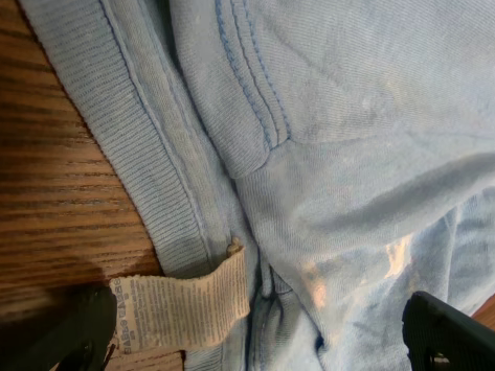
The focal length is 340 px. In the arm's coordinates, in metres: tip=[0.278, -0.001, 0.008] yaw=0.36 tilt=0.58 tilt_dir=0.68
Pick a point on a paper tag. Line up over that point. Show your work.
Paper tag: pixel (179, 314)
Spot straight below the gripper: (224, 269)
Error right in the image: about -0.015 m
Error up in the image: about -0.012 m
Image right, in the arm's axes = (cos(yaw), sin(yaw)) = (cos(0.36), sin(0.36)) = (0.936, 0.352)
Image up, in the arm's axes = (-sin(yaw), cos(yaw)) = (-0.352, 0.936)
Move = error right * image right + error up * image up = -0.015 * (0.936, 0.352) + (-0.012) * (-0.352, 0.936) = (-0.010, -0.017) m
Goal = tip + move = (0.278, -0.001) + (-0.010, -0.017) = (0.268, -0.018) m
Length of the move = sqrt((-0.010)^2 + (-0.017)^2) = 0.01972 m
Lined up already (within 0.02 m)? 0.01972 < 0.02, so yes
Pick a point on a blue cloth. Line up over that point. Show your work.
Blue cloth: pixel (351, 130)
Spot straight below the gripper: (224, 269)
Error right in the image: about 0.054 m
Error up in the image: about 0.043 m
Image right, in the arm's axes = (cos(yaw), sin(yaw)) = (cos(0.36), sin(0.36)) = (0.936, 0.352)
Image up, in the arm's axes = (-sin(yaw), cos(yaw)) = (-0.352, 0.936)
Move = error right * image right + error up * image up = 0.054 * (0.936, 0.352) + 0.043 * (-0.352, 0.936) = (0.035, 0.059) m
Goal = tip + move = (0.278, -0.001) + (0.035, 0.059) = (0.313, 0.058) m
Length of the move = sqrt(0.035^2 + 0.059^2) = 0.069 m
Lined up already (within 0.02 m)? 0.069 >= 0.02, so no
